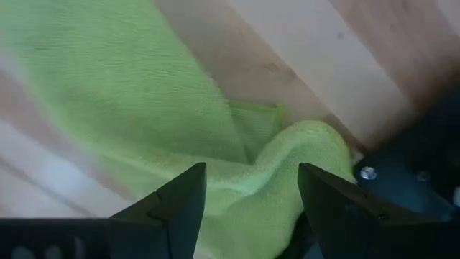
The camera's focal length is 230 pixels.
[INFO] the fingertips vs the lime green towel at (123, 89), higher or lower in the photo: lower
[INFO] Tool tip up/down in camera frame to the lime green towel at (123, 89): up
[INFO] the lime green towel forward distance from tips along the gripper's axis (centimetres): 6.8
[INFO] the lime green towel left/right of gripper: left
